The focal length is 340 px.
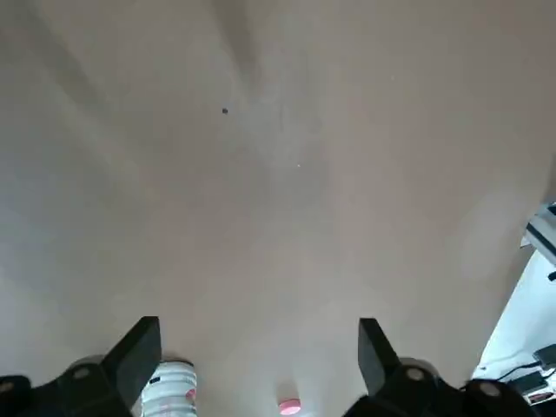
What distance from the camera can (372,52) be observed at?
21.3 cm

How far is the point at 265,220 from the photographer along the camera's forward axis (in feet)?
0.953

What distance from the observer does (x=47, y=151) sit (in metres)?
0.210

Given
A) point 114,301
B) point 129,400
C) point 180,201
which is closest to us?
point 129,400

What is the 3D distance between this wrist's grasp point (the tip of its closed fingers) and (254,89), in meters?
0.141

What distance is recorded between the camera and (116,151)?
8.68 inches

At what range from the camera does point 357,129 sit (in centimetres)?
24.9

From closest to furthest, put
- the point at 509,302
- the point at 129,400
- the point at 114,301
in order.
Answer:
the point at 129,400 < the point at 114,301 < the point at 509,302

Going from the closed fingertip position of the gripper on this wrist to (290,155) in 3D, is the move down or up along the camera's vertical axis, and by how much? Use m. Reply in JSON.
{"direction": "up", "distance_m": 0.094}

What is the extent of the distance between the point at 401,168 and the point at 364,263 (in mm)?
123

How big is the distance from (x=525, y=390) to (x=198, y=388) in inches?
37.29

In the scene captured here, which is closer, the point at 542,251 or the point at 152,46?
the point at 152,46

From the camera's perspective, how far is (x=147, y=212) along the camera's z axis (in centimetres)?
25.9

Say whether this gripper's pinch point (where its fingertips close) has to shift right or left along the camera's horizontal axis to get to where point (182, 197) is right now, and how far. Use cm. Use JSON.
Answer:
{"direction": "left", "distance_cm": 6.5}

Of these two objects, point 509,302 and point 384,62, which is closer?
point 384,62

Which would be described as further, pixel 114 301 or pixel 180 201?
pixel 114 301

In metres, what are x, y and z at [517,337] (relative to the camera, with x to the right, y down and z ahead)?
(0.464, 0.242, 0.651)

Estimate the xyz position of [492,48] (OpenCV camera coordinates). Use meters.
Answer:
(0.146, -0.113, 0.229)

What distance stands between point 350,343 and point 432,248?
204 millimetres

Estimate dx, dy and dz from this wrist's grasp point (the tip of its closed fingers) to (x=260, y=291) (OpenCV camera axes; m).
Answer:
(-0.012, 0.032, 0.200)

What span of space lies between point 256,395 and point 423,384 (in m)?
0.527

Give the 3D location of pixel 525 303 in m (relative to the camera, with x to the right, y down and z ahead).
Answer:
(0.402, 0.148, 0.546)

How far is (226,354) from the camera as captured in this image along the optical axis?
43.2 centimetres

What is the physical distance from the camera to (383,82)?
228mm

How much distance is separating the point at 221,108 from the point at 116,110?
2.49 inches

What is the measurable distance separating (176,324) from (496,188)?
1.175 feet

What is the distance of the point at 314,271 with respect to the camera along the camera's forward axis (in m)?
0.353
